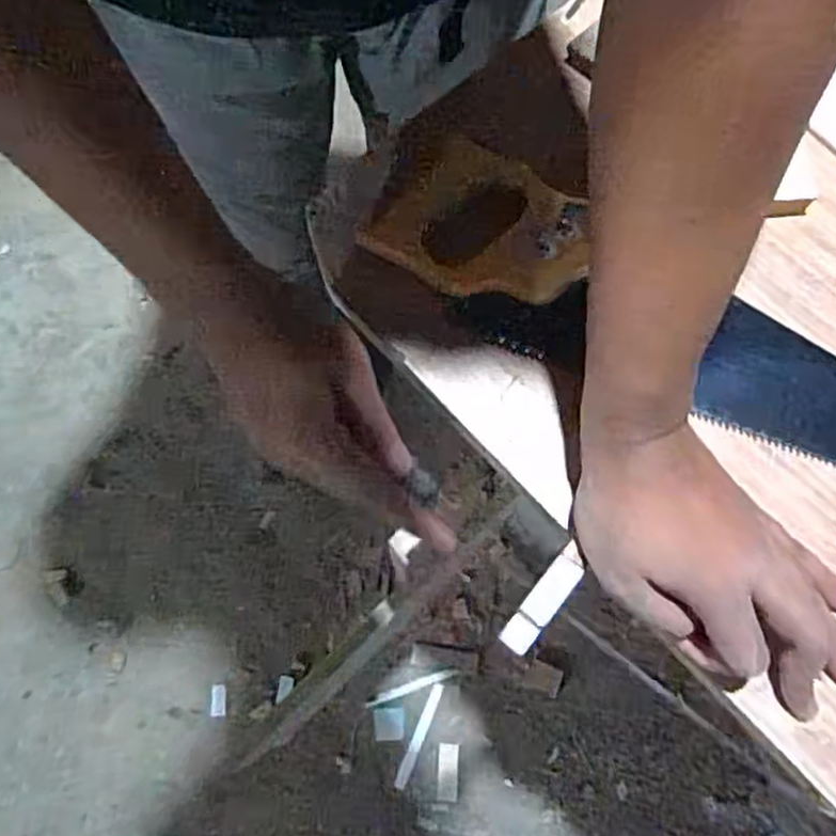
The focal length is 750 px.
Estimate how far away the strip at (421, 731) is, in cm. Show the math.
Edges: (440, 683), (397, 790)
Real span ≈ 16.2 cm
Apparent span = √((440 - 397)² + (790 - 683)²) = 115 px
Distance from the camera = focal length × real span / apparent span = 750 × 16.2 / 115 = 105.7 cm
